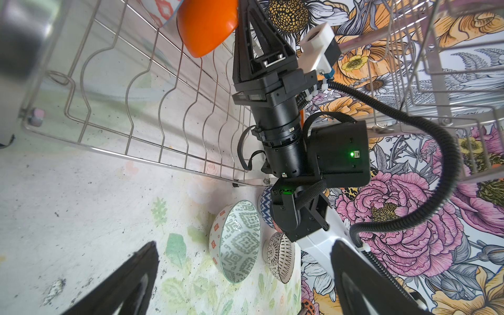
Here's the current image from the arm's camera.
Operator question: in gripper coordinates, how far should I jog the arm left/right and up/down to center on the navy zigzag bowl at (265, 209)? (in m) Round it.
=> 0.05 m right, 0.21 m down
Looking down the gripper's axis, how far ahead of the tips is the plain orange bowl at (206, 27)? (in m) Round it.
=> approx. 0.17 m
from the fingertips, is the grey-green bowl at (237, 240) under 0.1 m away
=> no
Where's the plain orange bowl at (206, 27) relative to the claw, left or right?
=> left
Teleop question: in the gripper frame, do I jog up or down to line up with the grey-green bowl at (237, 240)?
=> down
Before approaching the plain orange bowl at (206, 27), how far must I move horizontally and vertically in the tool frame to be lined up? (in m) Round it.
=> 0.04 m left, 0.11 m up
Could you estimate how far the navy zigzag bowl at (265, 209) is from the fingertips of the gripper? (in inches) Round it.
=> approx. 13 in
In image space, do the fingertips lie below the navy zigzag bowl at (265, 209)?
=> yes
